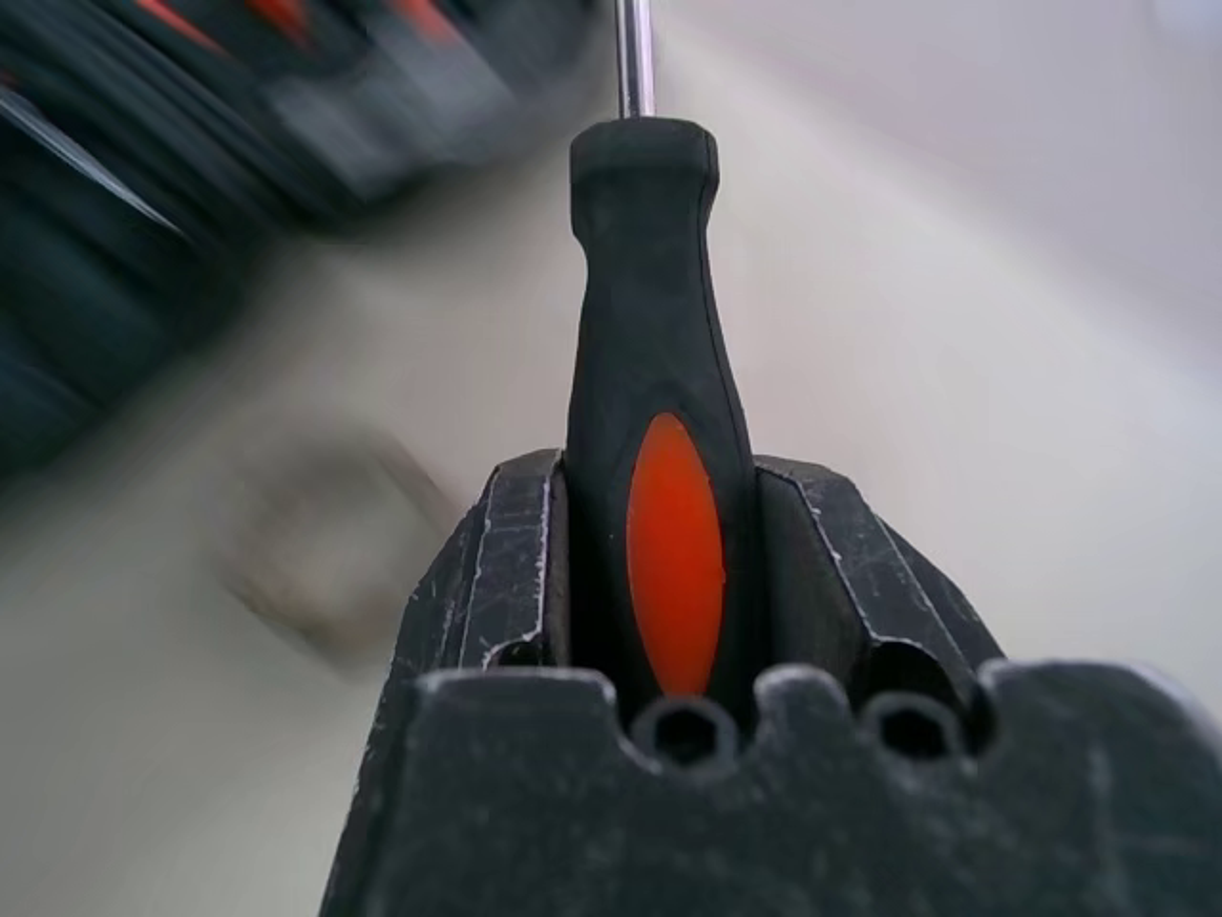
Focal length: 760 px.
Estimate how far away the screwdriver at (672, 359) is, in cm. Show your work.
Actual size: about 1.8 cm
Endpoints: (574, 365), (727, 356)
Size in pixels = sqrt((727 - 574)^2 + (365 - 356)^2) = 153 px
Depth = focal length * actual size / size in pixels = 760 * 1.8 / 153 = 8.9 cm
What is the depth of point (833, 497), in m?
0.078
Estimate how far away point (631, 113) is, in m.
0.112
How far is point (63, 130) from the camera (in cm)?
19.7
